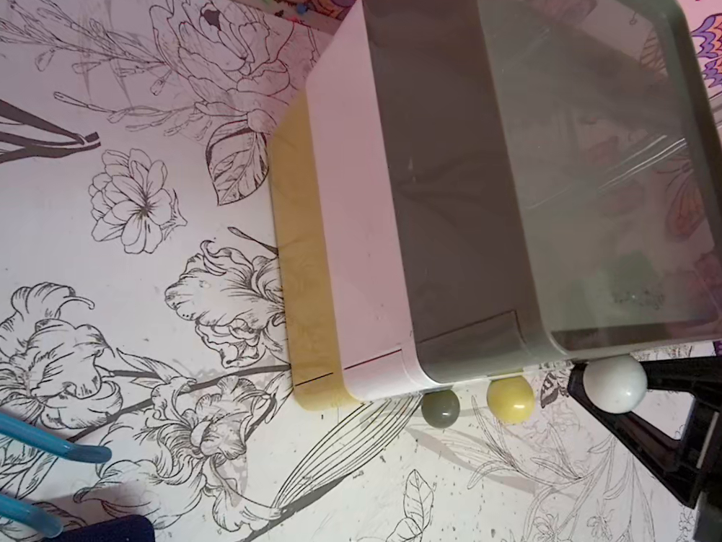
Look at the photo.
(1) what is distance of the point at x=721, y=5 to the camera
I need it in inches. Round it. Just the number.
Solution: 21
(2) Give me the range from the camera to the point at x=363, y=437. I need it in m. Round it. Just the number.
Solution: 0.35
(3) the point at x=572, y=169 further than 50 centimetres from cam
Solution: No
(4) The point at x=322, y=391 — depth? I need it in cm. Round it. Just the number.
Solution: 30
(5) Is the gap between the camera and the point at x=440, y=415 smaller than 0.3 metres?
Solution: No
